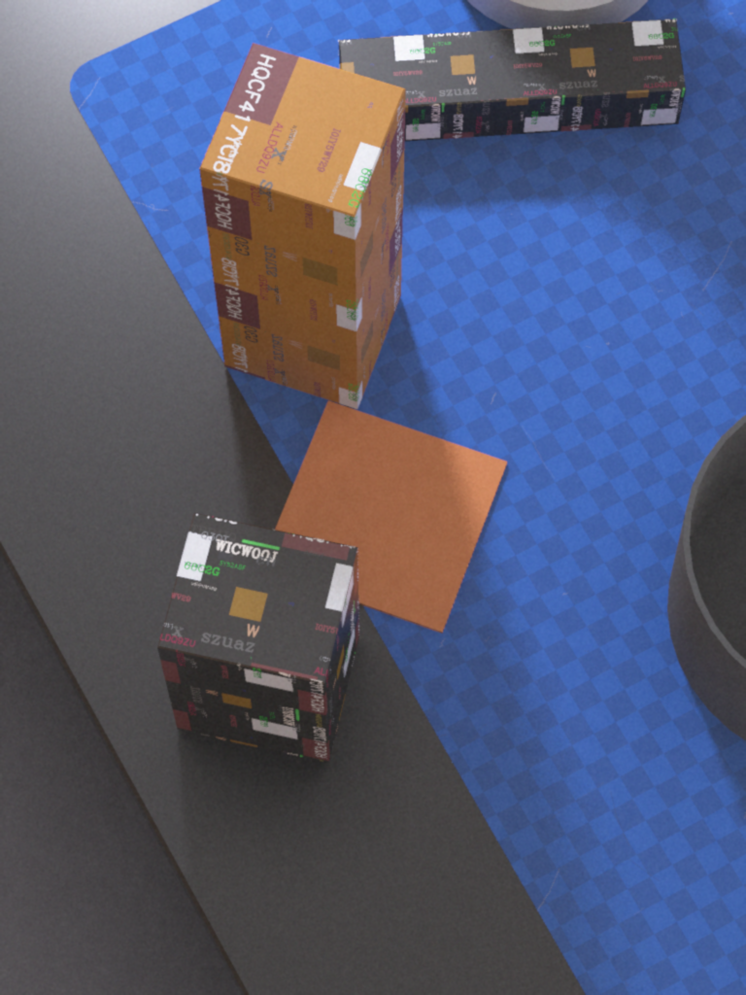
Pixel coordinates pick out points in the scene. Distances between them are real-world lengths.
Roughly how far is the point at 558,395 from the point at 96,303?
24.9 cm

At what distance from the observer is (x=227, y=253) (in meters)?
1.23

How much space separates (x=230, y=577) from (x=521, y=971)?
9.55 inches

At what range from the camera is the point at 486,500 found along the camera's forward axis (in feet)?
4.34

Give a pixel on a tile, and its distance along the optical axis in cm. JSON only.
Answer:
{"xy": [394, 509], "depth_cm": 132.1}

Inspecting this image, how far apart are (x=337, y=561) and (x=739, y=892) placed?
0.865 ft

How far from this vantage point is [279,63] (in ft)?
3.85

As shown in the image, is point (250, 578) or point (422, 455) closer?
point (250, 578)

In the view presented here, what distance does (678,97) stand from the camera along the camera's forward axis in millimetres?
1380

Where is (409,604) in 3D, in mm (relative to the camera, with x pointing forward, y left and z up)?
(1301, -18, -54)

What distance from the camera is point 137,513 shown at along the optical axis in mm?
1323

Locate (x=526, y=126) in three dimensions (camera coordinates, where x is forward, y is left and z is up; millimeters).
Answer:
(1397, -83, 201)

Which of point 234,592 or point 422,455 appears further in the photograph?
point 422,455

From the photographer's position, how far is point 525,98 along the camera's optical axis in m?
1.37

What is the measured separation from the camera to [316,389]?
4.390ft

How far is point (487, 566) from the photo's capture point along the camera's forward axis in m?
1.31

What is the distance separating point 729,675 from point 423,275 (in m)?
0.29
